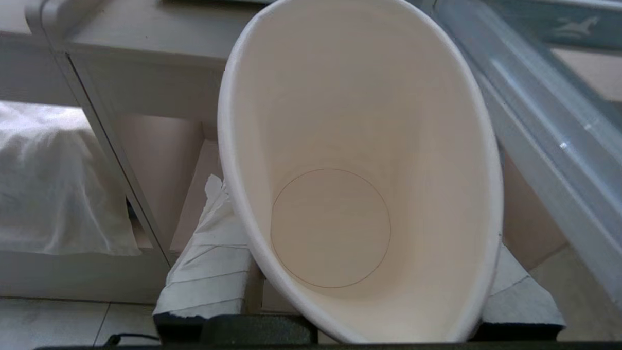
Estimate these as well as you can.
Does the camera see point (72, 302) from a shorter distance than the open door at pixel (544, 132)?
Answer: no
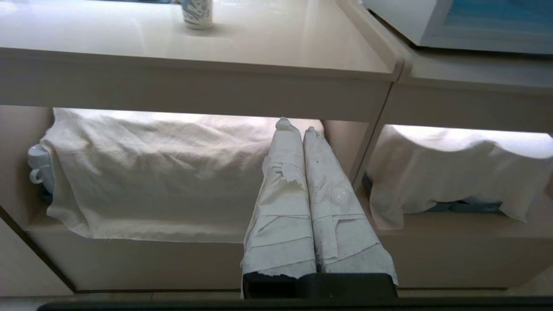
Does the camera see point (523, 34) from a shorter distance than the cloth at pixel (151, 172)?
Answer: yes
